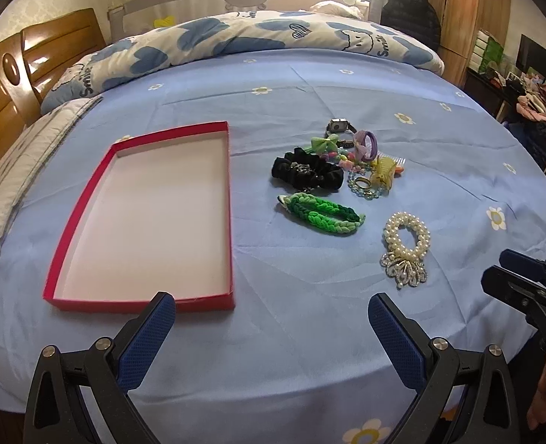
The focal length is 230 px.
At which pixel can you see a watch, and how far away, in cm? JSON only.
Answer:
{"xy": [338, 126], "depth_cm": 35.6}

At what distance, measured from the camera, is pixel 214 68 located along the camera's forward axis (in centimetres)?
60.7

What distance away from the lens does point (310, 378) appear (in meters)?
0.137

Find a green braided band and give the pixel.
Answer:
(322, 213)

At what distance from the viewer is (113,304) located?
0.479 feet

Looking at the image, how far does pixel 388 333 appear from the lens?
0.082 metres

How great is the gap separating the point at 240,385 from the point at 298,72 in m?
0.699

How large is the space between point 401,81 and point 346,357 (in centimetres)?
85.0

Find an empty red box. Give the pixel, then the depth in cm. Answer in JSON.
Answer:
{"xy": [225, 222], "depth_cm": 23.4}

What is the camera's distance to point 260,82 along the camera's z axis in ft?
1.654

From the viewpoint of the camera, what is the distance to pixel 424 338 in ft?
0.215

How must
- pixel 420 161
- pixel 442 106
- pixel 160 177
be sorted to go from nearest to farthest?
pixel 160 177
pixel 420 161
pixel 442 106

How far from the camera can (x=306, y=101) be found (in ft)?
1.411

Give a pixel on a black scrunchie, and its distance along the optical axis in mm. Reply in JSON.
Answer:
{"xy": [307, 170], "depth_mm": 266}

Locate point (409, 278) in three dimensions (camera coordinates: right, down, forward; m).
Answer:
(0.130, 0.052, 0.185)

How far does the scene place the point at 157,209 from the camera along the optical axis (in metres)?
0.248

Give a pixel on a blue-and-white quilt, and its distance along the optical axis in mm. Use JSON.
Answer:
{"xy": [245, 39], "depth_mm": 661}

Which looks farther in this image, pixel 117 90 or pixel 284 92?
pixel 117 90

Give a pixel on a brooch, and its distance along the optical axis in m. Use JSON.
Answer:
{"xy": [406, 244], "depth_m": 0.211}

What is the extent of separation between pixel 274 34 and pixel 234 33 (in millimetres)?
153

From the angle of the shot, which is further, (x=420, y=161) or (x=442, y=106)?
(x=442, y=106)

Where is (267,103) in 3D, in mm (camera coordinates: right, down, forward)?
(-12, -238, 421)

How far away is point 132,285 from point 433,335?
0.280m
